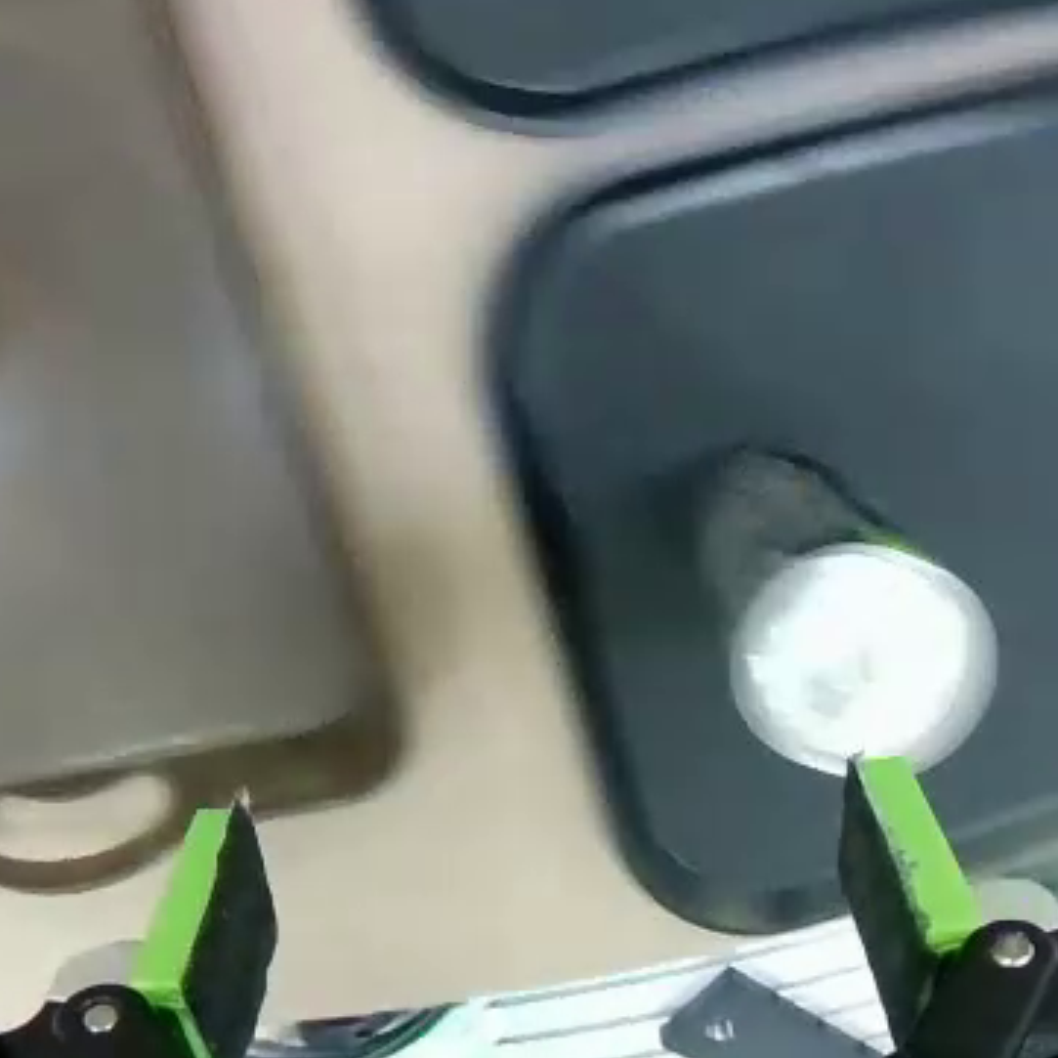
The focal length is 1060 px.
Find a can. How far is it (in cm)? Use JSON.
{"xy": [860, 643], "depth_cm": 22.0}
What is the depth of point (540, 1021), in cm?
56.7
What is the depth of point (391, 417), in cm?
33.4
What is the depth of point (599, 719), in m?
0.349
